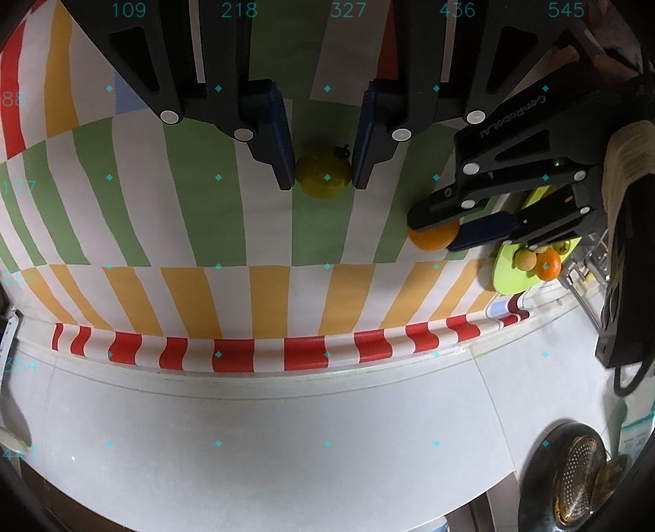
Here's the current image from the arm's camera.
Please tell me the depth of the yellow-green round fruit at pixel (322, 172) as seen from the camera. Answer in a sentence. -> The camera sees the yellow-green round fruit at pixel (322, 172) at a depth of 115 millimeters.
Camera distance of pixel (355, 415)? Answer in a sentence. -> Looking through the camera, pixel (355, 415) is about 221 millimeters away.
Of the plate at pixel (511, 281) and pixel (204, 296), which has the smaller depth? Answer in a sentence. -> Out of the plate at pixel (511, 281) and pixel (204, 296), closest to the camera is pixel (204, 296).
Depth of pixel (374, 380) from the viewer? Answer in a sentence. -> Pixel (374, 380) is at a depth of 254 millimeters.
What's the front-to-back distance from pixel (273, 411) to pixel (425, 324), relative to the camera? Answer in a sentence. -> The depth gap between pixel (273, 411) and the farther pixel (425, 324) is 76 millimeters.
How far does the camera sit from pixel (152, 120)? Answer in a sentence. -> The depth at pixel (152, 120) is 98 millimeters.
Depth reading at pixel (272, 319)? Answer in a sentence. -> From the viewpoint of this photo, pixel (272, 319) is 230 millimeters away.
